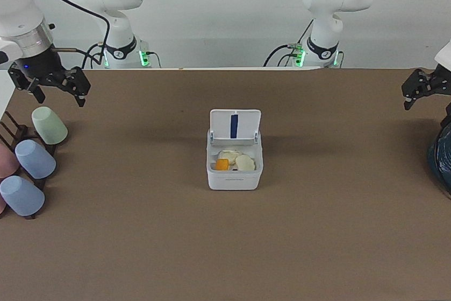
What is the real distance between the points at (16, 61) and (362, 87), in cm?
106.3
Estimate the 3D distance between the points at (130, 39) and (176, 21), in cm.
59.5
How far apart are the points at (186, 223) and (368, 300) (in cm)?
48.8
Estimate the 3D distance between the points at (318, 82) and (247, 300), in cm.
77.8
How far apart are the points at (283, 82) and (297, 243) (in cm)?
58.8
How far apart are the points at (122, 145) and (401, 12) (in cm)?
166.5
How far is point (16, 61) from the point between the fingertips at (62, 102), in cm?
15.3
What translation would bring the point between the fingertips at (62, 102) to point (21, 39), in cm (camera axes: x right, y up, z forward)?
2.7, 8.6, -19.0
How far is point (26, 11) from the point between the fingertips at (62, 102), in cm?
24.8
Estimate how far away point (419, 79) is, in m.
0.656
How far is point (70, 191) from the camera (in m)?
0.943
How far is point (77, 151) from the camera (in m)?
1.019
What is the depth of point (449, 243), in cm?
88.1
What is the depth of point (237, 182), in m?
0.904
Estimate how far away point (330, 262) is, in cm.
84.5
